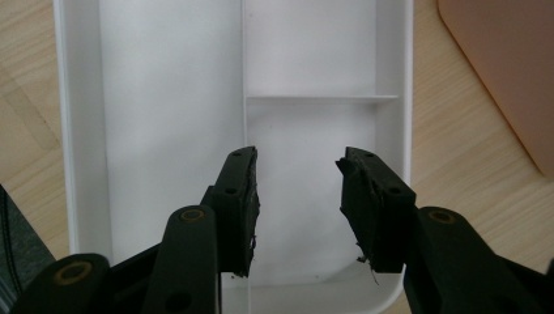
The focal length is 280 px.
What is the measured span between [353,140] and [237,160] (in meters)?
0.086

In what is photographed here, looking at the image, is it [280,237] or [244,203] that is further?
[280,237]

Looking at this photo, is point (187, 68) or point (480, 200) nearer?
point (187, 68)

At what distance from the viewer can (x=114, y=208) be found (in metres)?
0.154

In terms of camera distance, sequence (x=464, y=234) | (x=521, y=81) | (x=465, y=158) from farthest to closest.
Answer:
(x=465, y=158) → (x=521, y=81) → (x=464, y=234)

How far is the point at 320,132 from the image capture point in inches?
6.31

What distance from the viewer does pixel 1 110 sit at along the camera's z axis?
14.4 cm

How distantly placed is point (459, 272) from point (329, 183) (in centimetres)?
10.9

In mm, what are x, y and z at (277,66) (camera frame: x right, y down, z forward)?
(0, -50, 156)

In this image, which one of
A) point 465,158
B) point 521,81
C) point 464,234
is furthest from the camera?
point 465,158

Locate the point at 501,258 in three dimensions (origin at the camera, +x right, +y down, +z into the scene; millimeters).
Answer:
(50, 22, 62)

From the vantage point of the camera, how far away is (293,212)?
0.531 feet

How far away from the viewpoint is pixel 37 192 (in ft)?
0.486

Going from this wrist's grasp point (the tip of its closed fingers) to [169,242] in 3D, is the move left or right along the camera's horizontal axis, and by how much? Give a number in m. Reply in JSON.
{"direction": "left", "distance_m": 0.033}

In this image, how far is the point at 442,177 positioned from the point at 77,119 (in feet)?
0.646

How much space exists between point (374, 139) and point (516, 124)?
3.27 inches

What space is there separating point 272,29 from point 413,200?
12.0 centimetres

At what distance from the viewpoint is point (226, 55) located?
0.501 ft

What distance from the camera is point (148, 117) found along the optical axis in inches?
5.95

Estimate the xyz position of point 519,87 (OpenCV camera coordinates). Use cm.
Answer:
(12.4, -3.6, 14.4)

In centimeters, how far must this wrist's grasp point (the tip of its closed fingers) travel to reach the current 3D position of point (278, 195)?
5.0

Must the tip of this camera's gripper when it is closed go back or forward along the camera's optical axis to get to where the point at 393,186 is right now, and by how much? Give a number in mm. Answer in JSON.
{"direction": "back", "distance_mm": 34}

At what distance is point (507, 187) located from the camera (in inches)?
6.86

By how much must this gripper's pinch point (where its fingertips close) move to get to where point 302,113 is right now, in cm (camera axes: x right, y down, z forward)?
(0.5, -3.2, 4.5)

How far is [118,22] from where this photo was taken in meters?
0.146

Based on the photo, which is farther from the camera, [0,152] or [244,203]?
[0,152]

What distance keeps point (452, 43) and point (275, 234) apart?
0.152m
